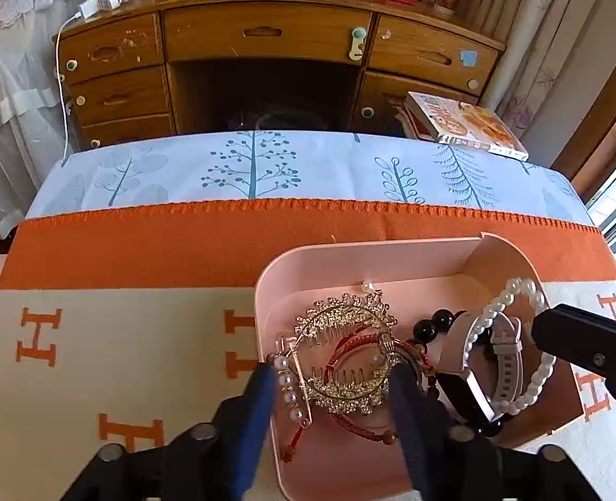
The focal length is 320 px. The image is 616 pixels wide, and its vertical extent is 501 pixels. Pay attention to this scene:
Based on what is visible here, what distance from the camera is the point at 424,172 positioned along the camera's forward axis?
295 millimetres

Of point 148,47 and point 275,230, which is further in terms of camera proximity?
point 148,47

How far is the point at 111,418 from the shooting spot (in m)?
0.15

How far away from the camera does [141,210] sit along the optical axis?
0.24 metres

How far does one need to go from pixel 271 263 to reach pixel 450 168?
9.44 inches

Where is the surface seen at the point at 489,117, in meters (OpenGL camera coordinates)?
(0.413, 0.326, -0.620)

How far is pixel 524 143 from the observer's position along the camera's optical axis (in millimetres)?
751

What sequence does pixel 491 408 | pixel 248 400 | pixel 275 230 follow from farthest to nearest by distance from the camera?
pixel 275 230 → pixel 491 408 → pixel 248 400

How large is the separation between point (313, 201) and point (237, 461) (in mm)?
208

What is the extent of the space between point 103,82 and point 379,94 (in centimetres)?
75.7

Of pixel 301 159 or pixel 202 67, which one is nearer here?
pixel 301 159

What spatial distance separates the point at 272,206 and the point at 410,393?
0.18 meters

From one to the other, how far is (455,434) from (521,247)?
0.811 ft

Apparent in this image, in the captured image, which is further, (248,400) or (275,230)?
(275,230)

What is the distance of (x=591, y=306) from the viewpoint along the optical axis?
0.719 ft

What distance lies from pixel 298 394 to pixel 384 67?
2.585 ft

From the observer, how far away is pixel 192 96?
870 millimetres

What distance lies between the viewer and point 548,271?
0.24 m

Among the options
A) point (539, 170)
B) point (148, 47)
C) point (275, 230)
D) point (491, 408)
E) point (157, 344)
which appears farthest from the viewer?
point (148, 47)

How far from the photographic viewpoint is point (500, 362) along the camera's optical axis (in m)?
0.17

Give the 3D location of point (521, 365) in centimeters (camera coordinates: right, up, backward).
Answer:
(13.0, -6.6, -15.4)

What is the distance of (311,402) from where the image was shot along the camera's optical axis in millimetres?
161

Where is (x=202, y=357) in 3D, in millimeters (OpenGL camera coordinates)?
(-64, -62, -176)
